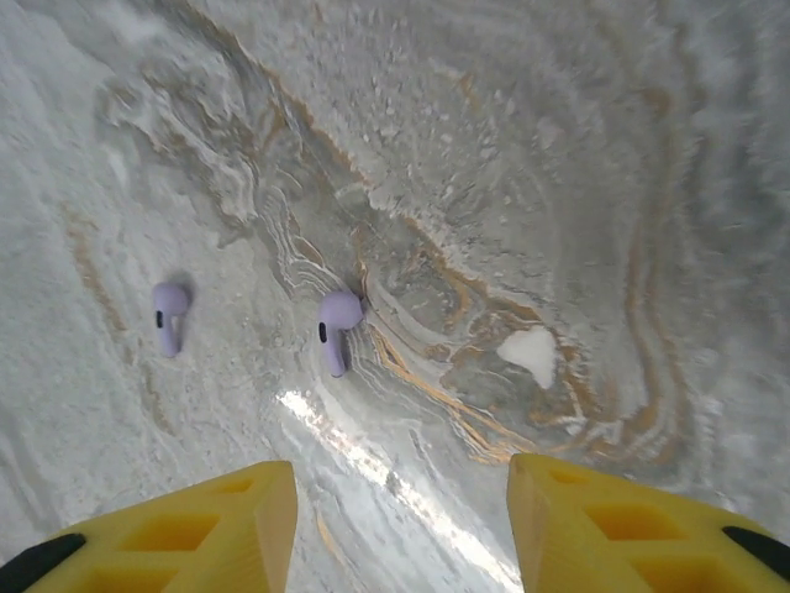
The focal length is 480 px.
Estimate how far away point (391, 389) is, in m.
0.185
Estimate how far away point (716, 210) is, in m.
0.149
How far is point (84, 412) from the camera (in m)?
0.235
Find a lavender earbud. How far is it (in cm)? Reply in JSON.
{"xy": [170, 299], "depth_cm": 20.5}
